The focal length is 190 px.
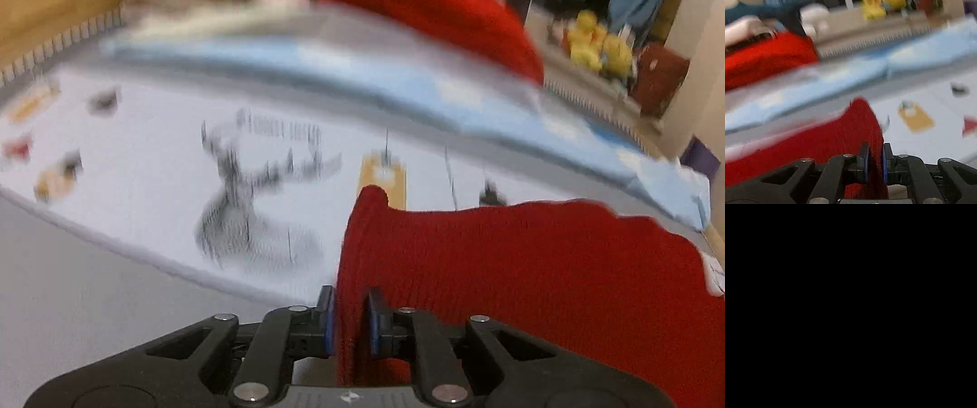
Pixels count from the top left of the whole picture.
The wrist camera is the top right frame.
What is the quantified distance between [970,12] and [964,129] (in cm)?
106.2

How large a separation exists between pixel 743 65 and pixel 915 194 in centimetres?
86.5

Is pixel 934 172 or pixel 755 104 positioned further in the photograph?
pixel 755 104

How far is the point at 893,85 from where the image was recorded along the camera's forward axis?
618mm

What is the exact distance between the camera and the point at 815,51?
3.158 ft

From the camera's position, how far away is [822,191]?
66mm

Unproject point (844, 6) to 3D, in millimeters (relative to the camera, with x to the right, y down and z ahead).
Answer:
(-98, -1068, 1991)

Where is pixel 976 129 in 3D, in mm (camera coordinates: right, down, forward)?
(253, 58, 329)

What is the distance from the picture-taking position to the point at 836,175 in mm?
78

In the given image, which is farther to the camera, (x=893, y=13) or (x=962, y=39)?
(x=893, y=13)

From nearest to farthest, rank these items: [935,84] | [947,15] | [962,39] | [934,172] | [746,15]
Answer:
[934,172] < [935,84] < [962,39] < [746,15] < [947,15]

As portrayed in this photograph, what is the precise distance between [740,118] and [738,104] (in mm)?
111

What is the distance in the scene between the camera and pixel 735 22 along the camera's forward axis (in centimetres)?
86.1

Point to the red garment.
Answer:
(788, 155)

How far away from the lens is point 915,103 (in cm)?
48.9

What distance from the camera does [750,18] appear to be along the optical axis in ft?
2.698

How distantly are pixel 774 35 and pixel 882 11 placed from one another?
772mm

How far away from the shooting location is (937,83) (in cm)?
54.7
